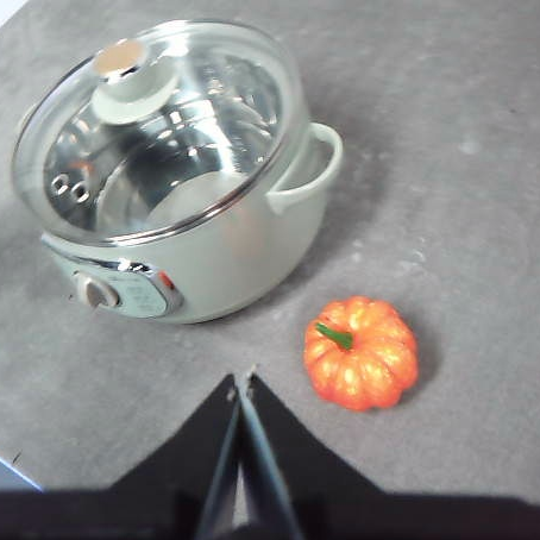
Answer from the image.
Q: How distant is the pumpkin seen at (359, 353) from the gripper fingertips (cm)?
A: 24.7 centimeters
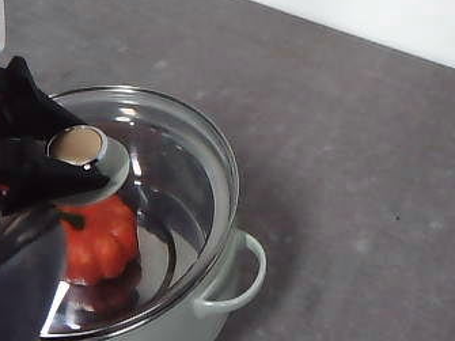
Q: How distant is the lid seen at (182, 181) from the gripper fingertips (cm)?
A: 44.2 centimeters
